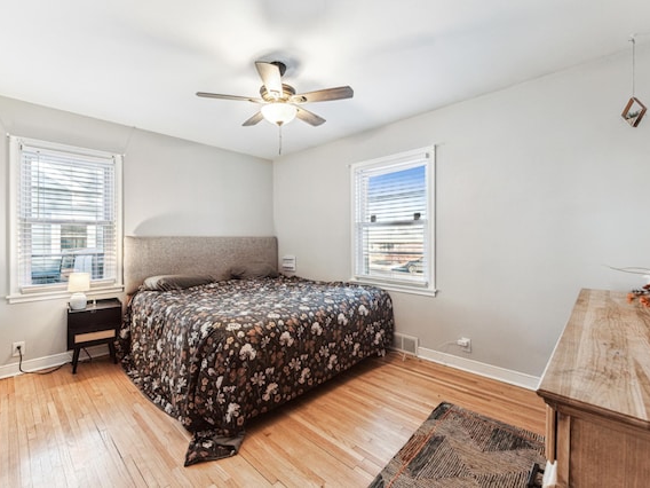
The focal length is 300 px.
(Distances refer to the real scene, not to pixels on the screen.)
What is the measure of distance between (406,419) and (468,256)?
5.08ft

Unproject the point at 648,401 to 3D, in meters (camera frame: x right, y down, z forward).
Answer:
(0.64, 0.31, 0.58)

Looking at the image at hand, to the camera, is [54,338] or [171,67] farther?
[54,338]

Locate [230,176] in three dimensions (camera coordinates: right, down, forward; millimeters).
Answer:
(-1353, -957, 4251)

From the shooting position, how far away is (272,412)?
2191 millimetres

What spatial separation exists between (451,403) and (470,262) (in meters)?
1.24

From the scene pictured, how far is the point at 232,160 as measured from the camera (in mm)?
4266

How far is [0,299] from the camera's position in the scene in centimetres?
267

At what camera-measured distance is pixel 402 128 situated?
3.23m

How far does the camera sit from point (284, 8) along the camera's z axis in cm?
168

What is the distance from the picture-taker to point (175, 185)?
12.2ft

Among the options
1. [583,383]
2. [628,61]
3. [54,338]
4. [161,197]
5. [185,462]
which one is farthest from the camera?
[161,197]

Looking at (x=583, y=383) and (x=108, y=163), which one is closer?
(x=583, y=383)

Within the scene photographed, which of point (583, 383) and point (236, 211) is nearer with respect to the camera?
point (583, 383)

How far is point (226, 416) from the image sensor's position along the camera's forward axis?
1.85 m

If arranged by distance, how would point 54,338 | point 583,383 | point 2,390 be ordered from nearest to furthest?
point 583,383 < point 2,390 < point 54,338

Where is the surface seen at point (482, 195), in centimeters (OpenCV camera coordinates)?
(144, -44, 271)

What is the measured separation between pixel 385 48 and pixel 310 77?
24.7 inches

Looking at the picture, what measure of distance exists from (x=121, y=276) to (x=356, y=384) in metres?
2.76

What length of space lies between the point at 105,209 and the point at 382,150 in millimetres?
3130

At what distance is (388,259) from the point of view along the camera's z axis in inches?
135

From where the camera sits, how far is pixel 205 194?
3.99 meters

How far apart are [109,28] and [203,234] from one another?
8.08 feet
